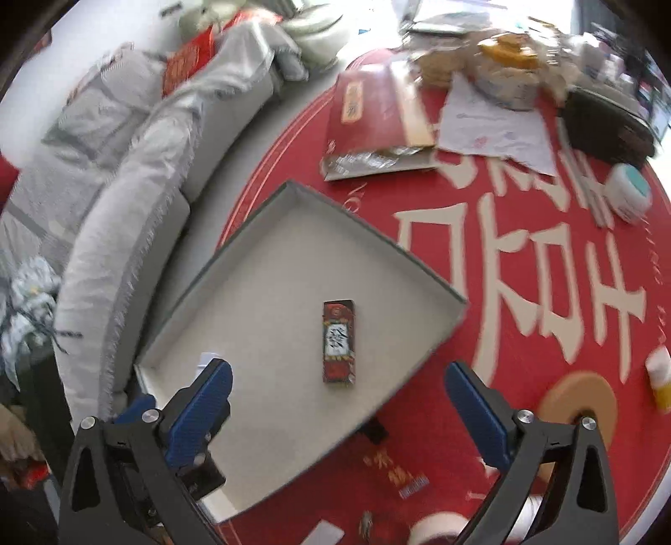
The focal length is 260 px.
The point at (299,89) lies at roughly 1282 mm from the camera.
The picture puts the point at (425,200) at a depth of 229 mm.
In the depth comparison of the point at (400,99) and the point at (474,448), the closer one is the point at (474,448).
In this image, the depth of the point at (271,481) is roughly 173 mm.
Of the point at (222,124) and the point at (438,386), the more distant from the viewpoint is the point at (222,124).
